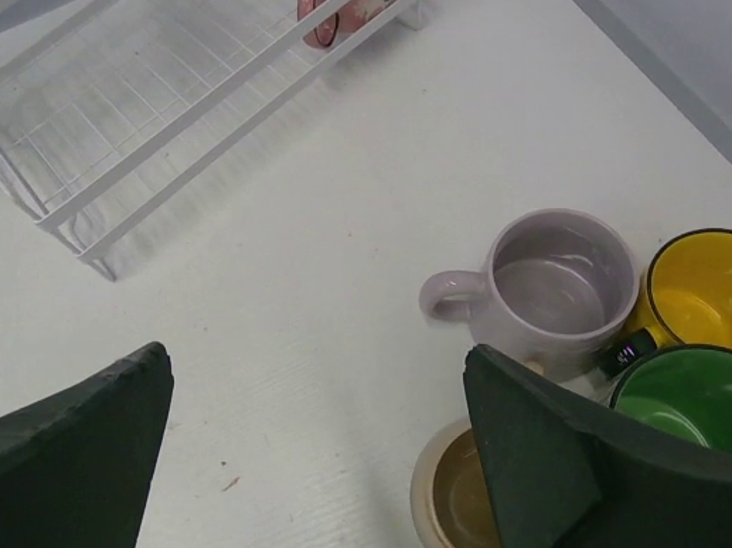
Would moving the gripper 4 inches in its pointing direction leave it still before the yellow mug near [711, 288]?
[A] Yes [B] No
[A] Yes
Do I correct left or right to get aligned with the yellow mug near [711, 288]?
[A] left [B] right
[B] right
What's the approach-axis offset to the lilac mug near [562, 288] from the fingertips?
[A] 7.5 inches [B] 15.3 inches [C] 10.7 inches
[A] 7.5 inches
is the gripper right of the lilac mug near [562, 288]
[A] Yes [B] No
[B] No
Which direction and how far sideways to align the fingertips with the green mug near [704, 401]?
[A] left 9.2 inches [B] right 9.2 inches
[B] right 9.2 inches
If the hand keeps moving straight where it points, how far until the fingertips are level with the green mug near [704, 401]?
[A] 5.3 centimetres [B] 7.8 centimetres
[B] 7.8 centimetres
